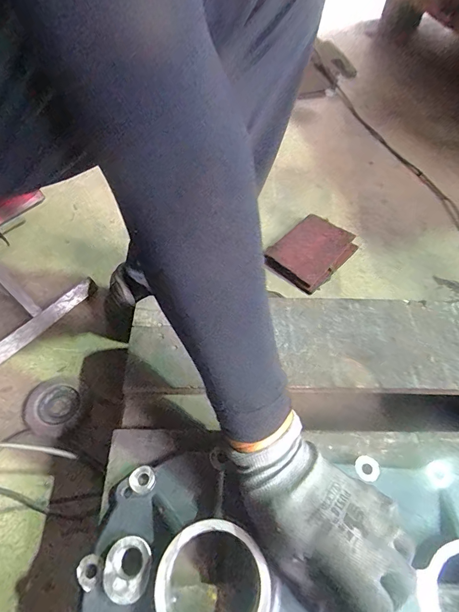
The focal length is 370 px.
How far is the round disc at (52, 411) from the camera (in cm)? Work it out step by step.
Opposite edges: (55, 378), (55, 439)
Actual size ≈ 8.7 cm
Size in pixels = 439 - 378 = 61 px
Depth = focal length × actual size / size in pixels = 370 × 8.7 / 61 = 52.8 cm
